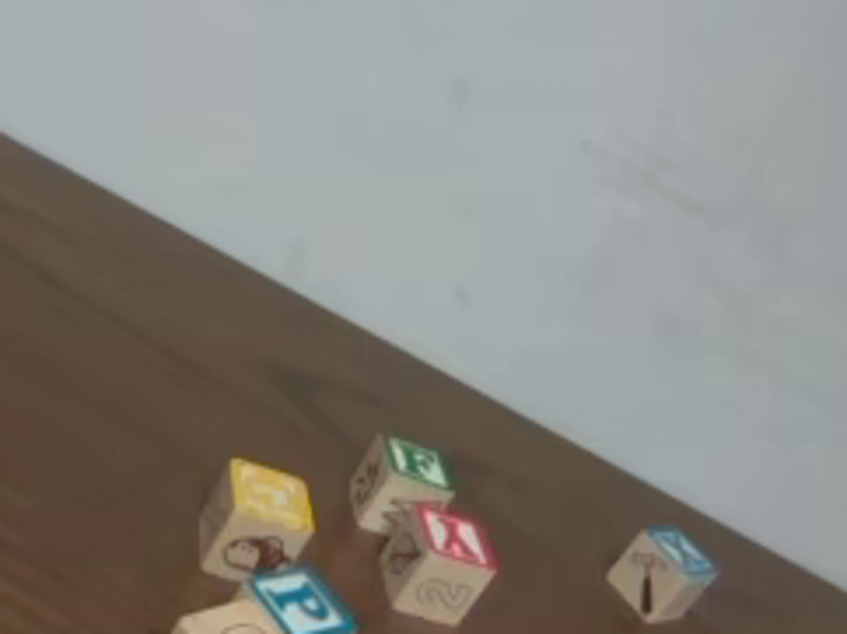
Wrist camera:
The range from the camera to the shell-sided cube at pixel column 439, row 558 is 16.4 inches.
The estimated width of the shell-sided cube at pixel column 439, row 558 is 1.7 inches.
